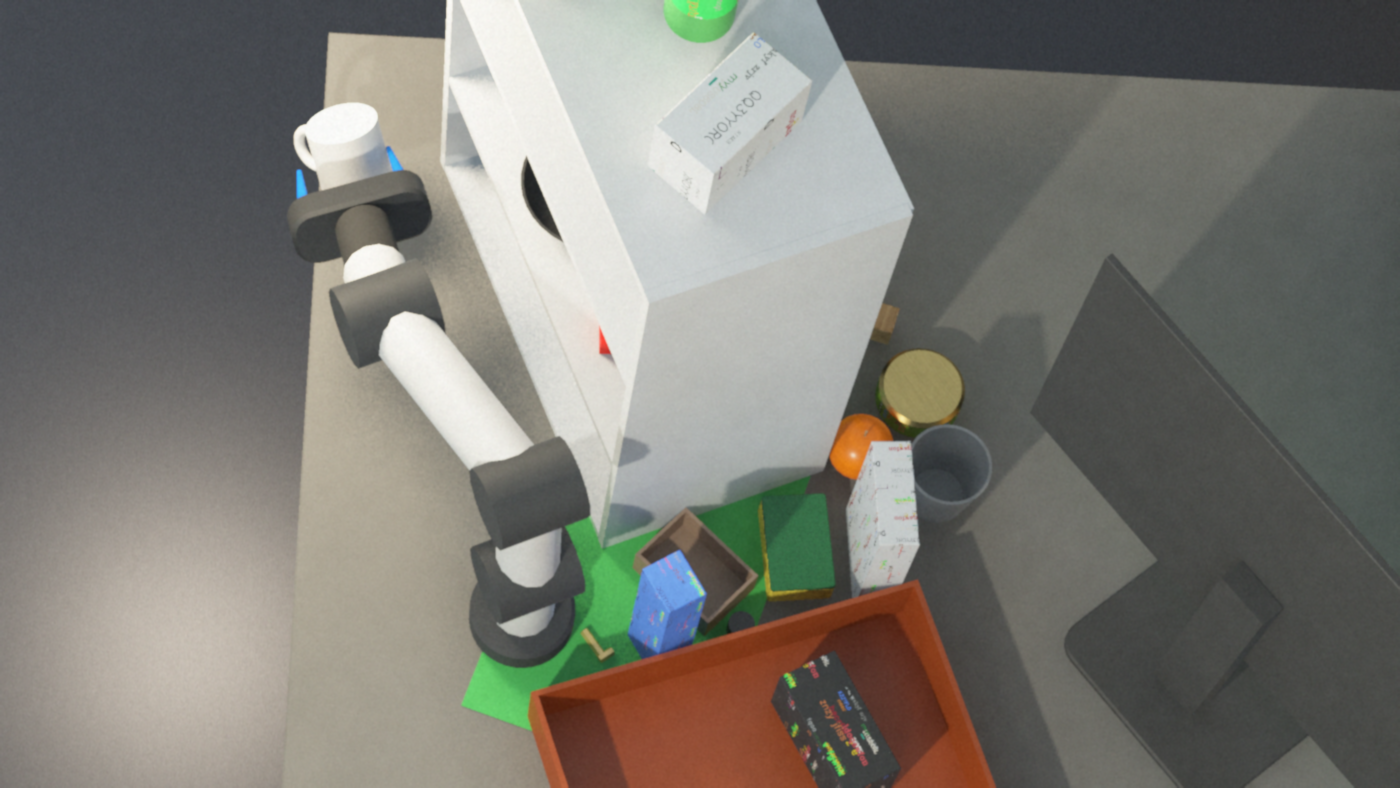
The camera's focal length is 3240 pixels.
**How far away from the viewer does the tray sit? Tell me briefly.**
Depth: 3.10 metres.

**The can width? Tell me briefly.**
About 0.09 metres across.

